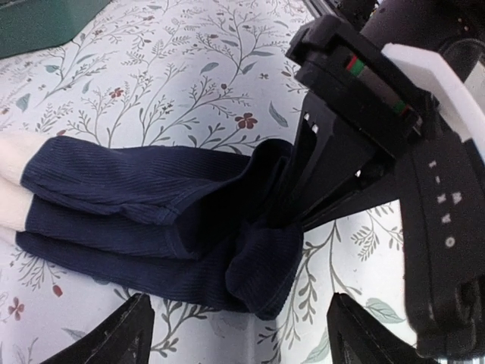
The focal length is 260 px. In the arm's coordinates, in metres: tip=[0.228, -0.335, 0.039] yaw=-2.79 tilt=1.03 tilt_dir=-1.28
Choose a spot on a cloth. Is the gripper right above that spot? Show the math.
Cloth: pixel (164, 221)
Spot straight below the gripper: (235, 313)
Error right in the picture: about -0.037 m
Error up in the picture: about 0.041 m
Picture right, in the arm's axes = (cos(yaw), sin(yaw)) = (cos(-2.79), sin(-2.79)) = (-0.939, -0.344)
Picture up, in the arm's axes = (-sin(yaw), cos(yaw)) = (0.344, -0.939)
Move = error right * picture right + error up * picture up = -0.037 * (-0.939, -0.344) + 0.041 * (0.344, -0.939) = (0.049, -0.026) m
Target = tip + move = (0.228, -0.335) + (0.049, -0.026) = (0.277, -0.361) m
Distance to move = sqrt(0.049^2 + (-0.026)^2) = 0.055 m
Lined up (within 0.02 m)? 0.055 >= 0.02, so no
